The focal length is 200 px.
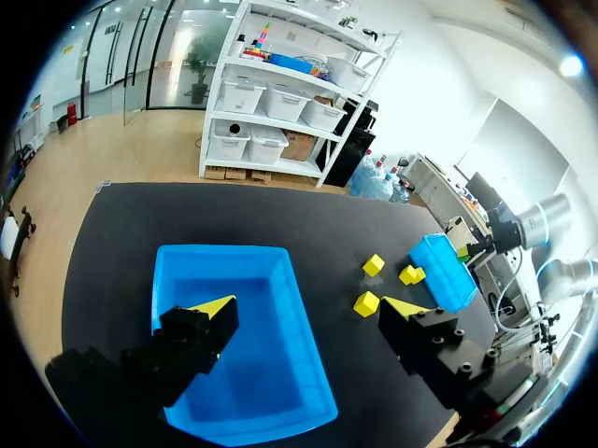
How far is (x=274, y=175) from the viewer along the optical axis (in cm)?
175.1

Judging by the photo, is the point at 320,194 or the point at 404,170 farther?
the point at 404,170

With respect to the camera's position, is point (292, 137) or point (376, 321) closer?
point (376, 321)

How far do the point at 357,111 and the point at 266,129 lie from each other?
2.540 ft

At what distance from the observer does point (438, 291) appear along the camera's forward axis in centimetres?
40.8

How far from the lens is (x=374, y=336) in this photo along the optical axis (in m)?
0.296

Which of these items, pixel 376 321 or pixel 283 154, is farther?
pixel 283 154

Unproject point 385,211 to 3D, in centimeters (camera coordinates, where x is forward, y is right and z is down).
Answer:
(61.1, 25.4, -5.5)

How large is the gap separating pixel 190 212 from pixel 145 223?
3.61 inches

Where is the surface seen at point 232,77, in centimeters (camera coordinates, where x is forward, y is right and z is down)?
(108.5, -57.5, -113.9)

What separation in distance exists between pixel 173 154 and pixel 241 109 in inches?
34.52

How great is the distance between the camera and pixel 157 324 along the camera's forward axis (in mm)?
134

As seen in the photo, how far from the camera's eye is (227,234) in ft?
1.057

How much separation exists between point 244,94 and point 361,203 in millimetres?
1110

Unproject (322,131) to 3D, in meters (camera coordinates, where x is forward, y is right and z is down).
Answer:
(1.465, 0.121, -0.791)

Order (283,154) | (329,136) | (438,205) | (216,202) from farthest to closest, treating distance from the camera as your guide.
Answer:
(438,205) > (283,154) > (329,136) > (216,202)

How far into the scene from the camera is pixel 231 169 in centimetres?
151.5

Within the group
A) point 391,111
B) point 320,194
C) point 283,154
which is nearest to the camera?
point 320,194

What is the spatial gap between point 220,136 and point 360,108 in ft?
3.651

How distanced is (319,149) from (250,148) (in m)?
0.776

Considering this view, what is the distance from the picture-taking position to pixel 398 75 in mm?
1560

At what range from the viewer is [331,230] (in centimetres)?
43.8

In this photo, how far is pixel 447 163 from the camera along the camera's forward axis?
2770 mm
